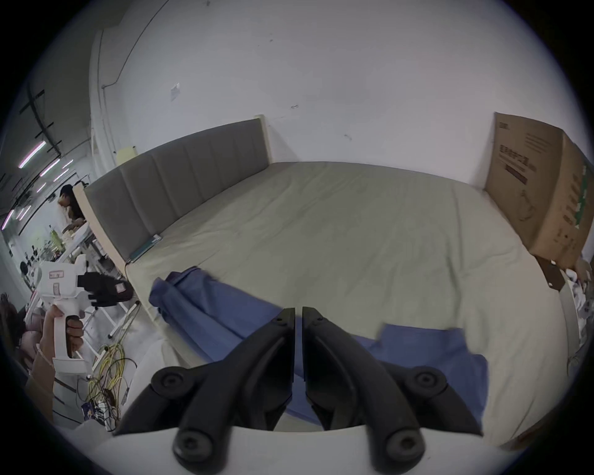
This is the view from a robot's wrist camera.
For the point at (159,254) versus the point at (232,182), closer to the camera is the point at (159,254).
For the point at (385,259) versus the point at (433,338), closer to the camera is the point at (433,338).
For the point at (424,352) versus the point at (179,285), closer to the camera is the point at (424,352).
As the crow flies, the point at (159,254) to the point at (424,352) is 77.7cm.
